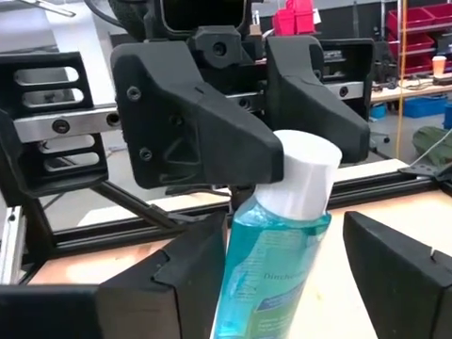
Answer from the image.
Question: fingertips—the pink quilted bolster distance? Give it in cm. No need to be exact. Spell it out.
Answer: Pink quilted bolster not found

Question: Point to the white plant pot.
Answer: White plant pot not visible

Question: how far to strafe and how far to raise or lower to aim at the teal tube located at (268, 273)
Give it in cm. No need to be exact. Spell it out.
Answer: One centimetre left, then one centimetre down

